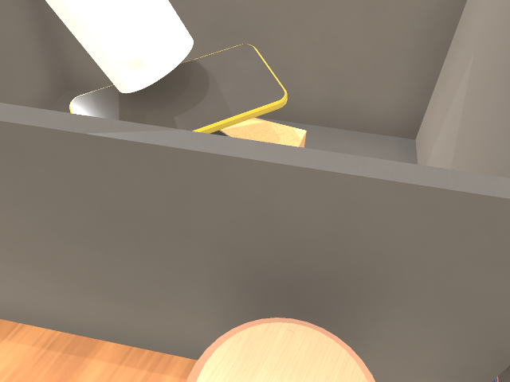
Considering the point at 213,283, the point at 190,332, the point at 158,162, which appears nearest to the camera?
the point at 158,162

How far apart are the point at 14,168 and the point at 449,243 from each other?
16.6 cm

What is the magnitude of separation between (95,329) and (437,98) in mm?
315

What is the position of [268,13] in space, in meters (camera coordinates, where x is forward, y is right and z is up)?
(0.367, 0.011, 0.147)

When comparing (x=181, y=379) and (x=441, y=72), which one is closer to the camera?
(x=181, y=379)

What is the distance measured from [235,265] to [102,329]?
124mm

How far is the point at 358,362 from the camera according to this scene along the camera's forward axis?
0.149 m

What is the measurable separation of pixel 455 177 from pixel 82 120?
12.9 cm

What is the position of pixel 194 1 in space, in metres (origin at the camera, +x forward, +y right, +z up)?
(0.371, -0.051, 0.160)

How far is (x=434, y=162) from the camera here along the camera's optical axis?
34.7cm

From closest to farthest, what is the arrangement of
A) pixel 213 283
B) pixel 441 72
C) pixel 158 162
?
1. pixel 158 162
2. pixel 213 283
3. pixel 441 72

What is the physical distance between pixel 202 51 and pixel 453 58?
0.213m

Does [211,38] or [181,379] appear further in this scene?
[211,38]

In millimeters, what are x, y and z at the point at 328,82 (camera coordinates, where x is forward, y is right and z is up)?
(400, 67, 99)

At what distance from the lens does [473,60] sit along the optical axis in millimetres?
293

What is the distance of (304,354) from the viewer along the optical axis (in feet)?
0.490

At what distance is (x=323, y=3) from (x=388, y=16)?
0.170 ft

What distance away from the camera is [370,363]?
9.05 inches

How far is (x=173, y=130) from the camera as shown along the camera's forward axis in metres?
0.155

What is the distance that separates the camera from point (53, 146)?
0.527 feet

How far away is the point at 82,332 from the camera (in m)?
0.275

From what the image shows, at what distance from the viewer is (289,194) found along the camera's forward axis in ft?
0.506

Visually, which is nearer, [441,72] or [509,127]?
[509,127]
